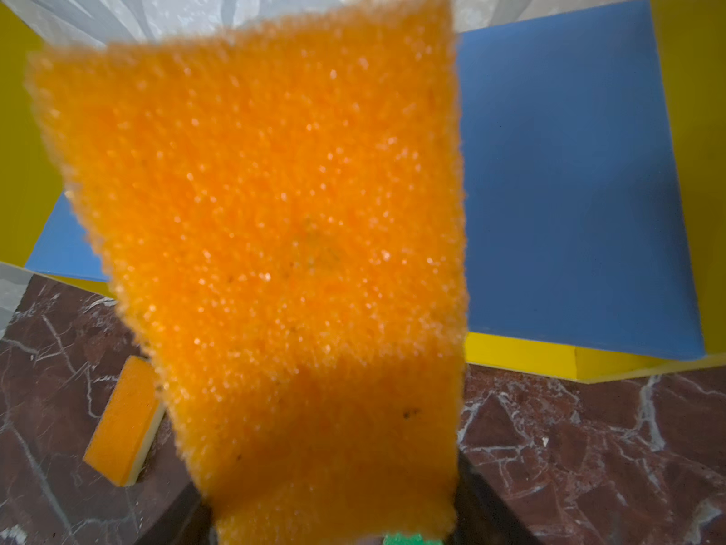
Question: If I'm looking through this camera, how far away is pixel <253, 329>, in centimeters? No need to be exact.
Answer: around 6cm

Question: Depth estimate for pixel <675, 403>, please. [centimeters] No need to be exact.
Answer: around 25cm

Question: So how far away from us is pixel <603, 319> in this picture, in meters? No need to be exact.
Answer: around 0.15m

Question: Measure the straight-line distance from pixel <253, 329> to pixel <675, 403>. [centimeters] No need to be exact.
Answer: around 33cm

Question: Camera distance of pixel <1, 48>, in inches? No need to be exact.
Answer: around 10in

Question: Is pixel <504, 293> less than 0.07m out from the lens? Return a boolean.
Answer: false

